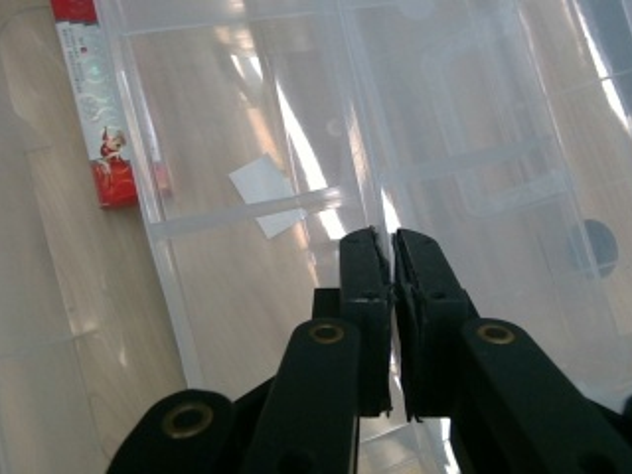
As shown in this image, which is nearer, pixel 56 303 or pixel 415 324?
pixel 415 324

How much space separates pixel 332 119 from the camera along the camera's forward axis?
313 millimetres

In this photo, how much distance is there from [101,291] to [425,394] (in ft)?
0.811

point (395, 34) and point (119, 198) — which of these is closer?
point (119, 198)

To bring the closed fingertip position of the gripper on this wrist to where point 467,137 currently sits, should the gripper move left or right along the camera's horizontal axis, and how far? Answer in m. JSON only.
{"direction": "right", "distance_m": 0.093}

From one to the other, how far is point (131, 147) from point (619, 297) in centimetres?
37.8

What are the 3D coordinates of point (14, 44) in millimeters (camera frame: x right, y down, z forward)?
(-189, -122, 283)

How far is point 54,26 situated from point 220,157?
0.437ft

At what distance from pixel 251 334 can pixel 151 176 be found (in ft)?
0.401

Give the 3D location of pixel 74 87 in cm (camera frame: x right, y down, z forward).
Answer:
(-15.5, -9.6, 28.6)

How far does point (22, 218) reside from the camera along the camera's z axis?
27.2 centimetres

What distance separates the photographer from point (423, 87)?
0.299m

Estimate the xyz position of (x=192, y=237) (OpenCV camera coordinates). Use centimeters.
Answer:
(-8.0, 0.1, 28.8)

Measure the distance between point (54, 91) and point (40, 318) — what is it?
14.3 centimetres

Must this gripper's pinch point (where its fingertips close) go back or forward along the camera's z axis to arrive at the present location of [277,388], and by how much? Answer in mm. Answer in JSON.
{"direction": "back", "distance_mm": 50}

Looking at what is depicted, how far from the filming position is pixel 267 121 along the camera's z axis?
0.305 meters

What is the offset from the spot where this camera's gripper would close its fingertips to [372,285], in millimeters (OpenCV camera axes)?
(-6, 1, -26)

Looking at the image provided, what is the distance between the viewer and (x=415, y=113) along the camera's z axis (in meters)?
0.296

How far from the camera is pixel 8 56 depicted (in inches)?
11.08

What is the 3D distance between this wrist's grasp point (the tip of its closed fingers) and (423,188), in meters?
0.193

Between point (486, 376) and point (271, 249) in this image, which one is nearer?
point (486, 376)

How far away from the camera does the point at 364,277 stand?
0.089 m

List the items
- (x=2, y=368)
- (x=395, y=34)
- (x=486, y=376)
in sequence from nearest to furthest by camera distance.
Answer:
(x=486, y=376) → (x=2, y=368) → (x=395, y=34)

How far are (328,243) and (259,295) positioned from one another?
0.059 m

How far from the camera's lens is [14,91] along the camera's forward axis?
280mm

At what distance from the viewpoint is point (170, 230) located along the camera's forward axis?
0.286 meters

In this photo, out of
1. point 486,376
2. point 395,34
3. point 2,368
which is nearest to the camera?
point 486,376
